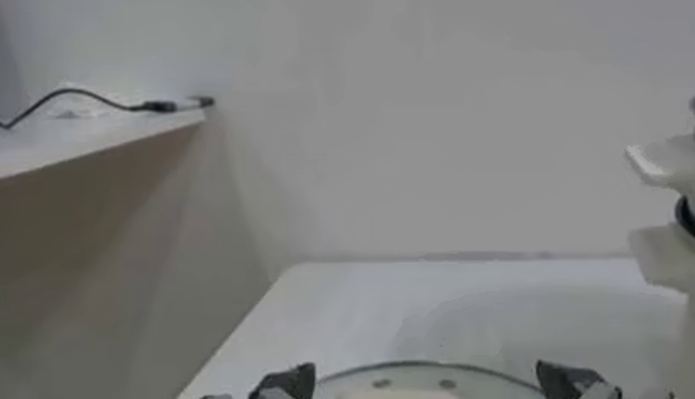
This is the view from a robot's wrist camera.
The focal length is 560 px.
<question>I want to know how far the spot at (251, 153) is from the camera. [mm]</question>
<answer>742mm</answer>
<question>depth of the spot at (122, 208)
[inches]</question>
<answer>31.8in</answer>
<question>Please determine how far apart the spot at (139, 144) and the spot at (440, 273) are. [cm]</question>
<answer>43.5cm</answer>
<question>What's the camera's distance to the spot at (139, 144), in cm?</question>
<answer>77.6cm</answer>
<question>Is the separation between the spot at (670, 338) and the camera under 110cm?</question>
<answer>yep</answer>
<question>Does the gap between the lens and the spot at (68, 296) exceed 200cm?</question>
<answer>nope</answer>
